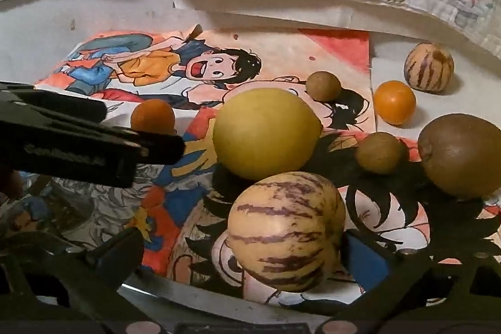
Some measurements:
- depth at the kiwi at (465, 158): 15.9 centimeters.
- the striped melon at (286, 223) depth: 12.5 centimeters.
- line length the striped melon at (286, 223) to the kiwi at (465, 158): 11.7 centimeters.
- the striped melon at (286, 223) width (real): 4.8 centimeters.
